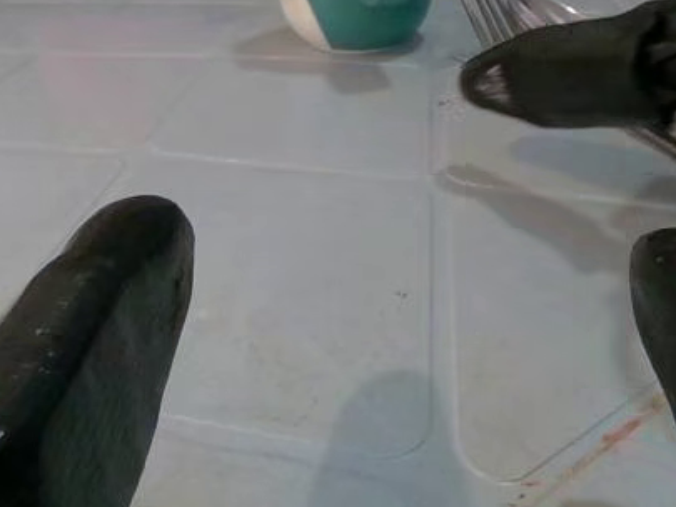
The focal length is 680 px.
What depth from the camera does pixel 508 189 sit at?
0.212 metres

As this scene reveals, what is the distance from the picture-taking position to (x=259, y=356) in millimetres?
159

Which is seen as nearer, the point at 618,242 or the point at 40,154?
the point at 618,242

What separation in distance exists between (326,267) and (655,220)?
9.6 cm

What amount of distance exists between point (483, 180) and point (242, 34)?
194 millimetres

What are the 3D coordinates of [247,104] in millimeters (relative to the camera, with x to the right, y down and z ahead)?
(-37, -62, 278)

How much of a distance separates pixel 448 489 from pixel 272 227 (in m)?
0.098

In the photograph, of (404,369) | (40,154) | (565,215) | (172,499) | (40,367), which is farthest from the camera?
(40,154)

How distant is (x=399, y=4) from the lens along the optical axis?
0.289m

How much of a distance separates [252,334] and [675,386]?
0.334 ft

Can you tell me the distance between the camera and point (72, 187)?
22.9cm

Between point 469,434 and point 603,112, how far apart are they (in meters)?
0.089

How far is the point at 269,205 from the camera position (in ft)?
0.696

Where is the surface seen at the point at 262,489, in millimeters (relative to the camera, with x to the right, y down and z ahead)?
(-14, 44, 131)

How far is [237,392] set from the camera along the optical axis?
0.495ft

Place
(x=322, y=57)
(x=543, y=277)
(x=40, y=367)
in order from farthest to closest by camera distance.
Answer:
(x=322, y=57), (x=543, y=277), (x=40, y=367)

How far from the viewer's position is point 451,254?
0.187 meters

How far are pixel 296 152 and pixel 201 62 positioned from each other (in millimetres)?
112

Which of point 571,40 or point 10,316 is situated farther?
point 571,40

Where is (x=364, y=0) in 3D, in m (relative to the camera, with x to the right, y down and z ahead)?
(0.012, -0.108, 0.281)

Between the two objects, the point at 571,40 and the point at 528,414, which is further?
the point at 571,40

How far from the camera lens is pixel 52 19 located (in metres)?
0.402

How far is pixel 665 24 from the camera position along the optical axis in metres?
0.151
